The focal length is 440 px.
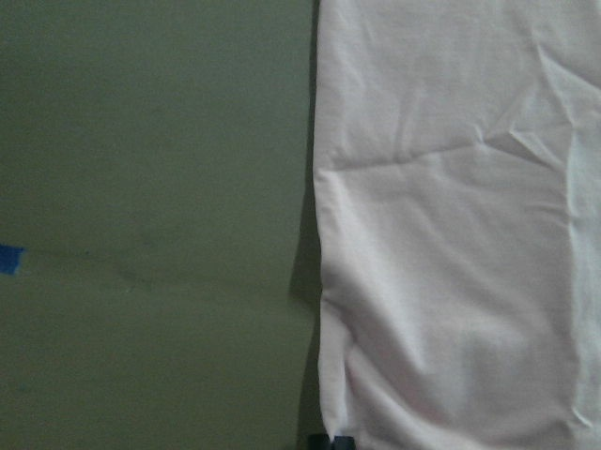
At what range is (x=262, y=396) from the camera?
6.30 inches

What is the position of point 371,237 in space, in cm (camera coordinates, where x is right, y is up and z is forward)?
(2.7, -0.4, 16.8)

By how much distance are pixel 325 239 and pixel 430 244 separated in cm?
4.1

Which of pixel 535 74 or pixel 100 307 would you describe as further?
pixel 535 74

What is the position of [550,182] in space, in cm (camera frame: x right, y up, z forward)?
(10.0, 1.8, 17.5)

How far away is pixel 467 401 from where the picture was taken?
164 millimetres

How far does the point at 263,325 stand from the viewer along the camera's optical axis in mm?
162

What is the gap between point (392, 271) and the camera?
167 millimetres

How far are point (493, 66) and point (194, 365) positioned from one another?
0.545 feet

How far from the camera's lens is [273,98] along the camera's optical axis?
17.0cm

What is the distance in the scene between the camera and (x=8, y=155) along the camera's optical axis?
160mm

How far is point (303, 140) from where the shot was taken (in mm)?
170

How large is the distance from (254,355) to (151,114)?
0.323 feet

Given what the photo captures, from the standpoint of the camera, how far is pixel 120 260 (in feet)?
0.53

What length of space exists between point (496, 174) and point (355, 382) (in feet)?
0.32

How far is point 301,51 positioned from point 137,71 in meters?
0.06

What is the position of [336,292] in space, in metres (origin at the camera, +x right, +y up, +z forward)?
(0.013, -0.024, 0.164)

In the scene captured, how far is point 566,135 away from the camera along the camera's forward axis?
178 millimetres

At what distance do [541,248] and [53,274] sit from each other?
7.30 inches
